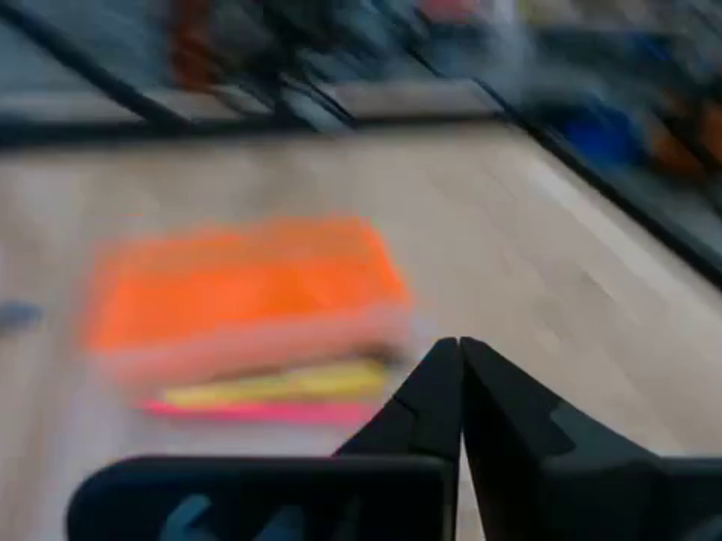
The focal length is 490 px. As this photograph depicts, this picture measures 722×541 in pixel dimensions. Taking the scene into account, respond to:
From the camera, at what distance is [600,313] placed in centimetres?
39.3

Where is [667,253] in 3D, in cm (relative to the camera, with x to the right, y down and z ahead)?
(31.3, -1.8, 46.5)

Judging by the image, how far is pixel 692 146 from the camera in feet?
7.240

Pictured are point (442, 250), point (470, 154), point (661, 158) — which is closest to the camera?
point (442, 250)

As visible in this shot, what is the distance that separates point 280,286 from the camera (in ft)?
1.358

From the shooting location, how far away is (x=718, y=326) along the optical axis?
37.9 cm

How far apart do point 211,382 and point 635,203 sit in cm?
47.4

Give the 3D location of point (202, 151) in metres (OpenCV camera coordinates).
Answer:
(-0.198, -0.151, 0.632)

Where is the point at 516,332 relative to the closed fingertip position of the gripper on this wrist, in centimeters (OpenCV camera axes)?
(10.2, 3.1, 26.7)

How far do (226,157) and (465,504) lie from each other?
499 millimetres

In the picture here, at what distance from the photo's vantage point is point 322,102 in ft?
2.268

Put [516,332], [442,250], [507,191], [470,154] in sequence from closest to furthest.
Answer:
[516,332] → [442,250] → [507,191] → [470,154]

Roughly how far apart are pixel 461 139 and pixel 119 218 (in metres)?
0.449

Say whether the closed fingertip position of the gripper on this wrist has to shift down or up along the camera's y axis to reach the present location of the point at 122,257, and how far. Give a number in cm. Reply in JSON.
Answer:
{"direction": "up", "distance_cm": 3.0}

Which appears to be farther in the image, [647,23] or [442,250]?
[647,23]

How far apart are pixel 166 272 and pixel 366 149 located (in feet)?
1.092

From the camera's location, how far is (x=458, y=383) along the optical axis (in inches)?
3.10

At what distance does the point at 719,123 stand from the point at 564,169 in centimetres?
218.0

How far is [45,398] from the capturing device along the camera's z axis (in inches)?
12.90

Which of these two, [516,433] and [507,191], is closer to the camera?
[516,433]

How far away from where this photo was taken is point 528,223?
50.9 centimetres

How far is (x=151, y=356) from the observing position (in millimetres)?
330

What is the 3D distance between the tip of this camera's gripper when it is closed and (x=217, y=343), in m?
0.257

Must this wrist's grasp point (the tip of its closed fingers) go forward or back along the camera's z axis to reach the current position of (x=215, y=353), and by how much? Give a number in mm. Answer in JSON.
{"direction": "forward", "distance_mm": 224}

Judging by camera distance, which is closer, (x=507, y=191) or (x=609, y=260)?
(x=609, y=260)

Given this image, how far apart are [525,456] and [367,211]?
1.551ft

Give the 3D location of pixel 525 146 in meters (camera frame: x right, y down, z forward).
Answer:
(0.236, -0.178, 0.674)
